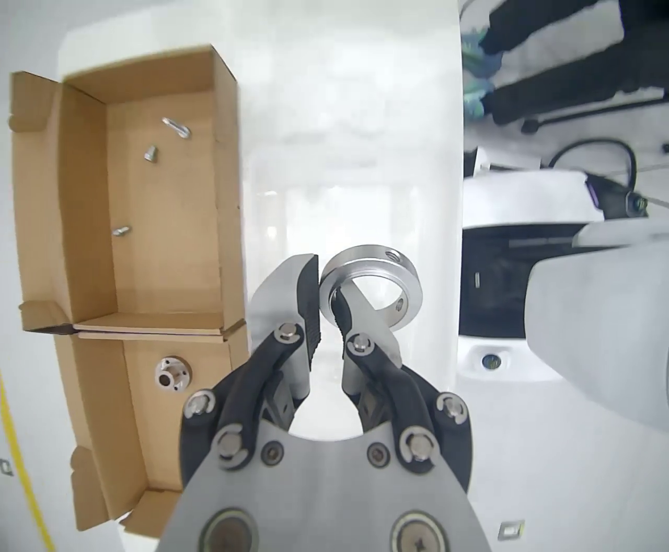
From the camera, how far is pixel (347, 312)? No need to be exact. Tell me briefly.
Pixel (347, 312) lies at roughly 4 inches from the camera.
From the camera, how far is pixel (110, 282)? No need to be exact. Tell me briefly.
Pixel (110, 282) lies at roughly 14 inches from the camera.
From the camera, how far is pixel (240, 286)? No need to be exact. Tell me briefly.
Pixel (240, 286) lies at roughly 13 inches from the camera.
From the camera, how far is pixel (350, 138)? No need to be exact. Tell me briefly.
Pixel (350, 138) lies at roughly 12 inches from the camera.
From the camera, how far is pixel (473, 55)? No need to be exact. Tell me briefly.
Pixel (473, 55) lies at roughly 32 inches from the camera.
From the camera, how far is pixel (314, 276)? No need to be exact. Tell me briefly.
Pixel (314, 276) lies at roughly 5 inches from the camera.
